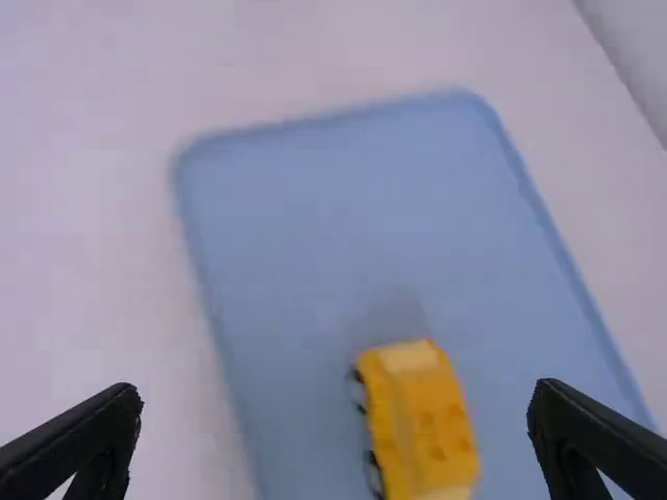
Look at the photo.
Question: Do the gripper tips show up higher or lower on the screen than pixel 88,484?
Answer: The gripper tips are higher in the image.

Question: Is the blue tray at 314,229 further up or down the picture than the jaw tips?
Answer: The blue tray at 314,229 is further up in the picture.

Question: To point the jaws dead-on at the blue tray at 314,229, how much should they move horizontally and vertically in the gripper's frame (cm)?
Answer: Move the gripper 1.6 cm left and 3.5 cm down.

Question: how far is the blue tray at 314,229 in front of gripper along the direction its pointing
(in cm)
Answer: 19.2 cm from the fingertips.

